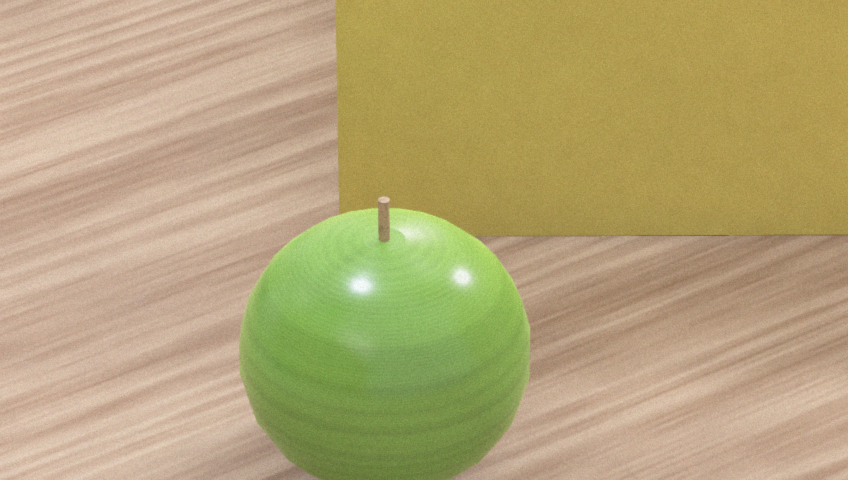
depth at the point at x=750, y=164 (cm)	81.5
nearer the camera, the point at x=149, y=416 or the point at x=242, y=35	point at x=149, y=416
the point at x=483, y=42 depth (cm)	79.6
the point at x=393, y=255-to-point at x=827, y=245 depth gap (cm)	10.8
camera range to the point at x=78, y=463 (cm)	75.3
